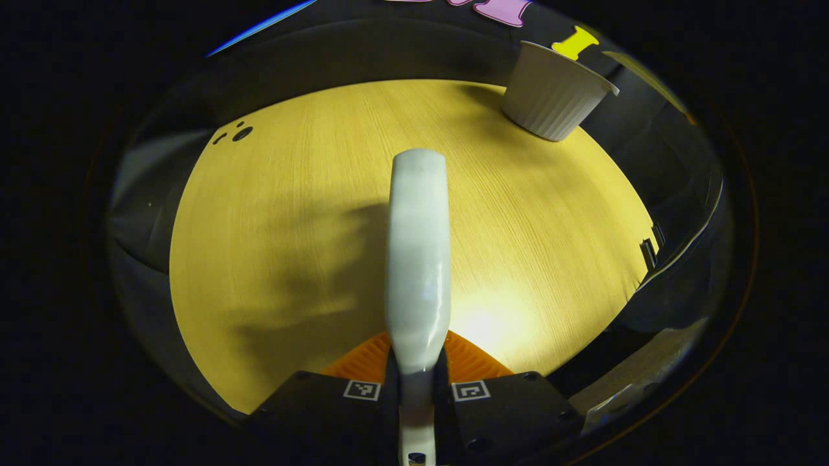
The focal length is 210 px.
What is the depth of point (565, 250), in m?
0.234
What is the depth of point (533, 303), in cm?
20.4
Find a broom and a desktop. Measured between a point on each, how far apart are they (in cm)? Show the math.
Broom: at (418, 253), depth ~ 10.8 cm
Desktop: at (537, 213), depth ~ 25.2 cm
Offset across the image ~ 17.8 cm
Depth offset = 25.2 - 10.8 = 14.4 cm
Distance = sqrt(offset across the image**2 + depth offset**2) = sqrt(17.8**2 + 14.4**2) = 22.9 cm
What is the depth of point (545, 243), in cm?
23.5
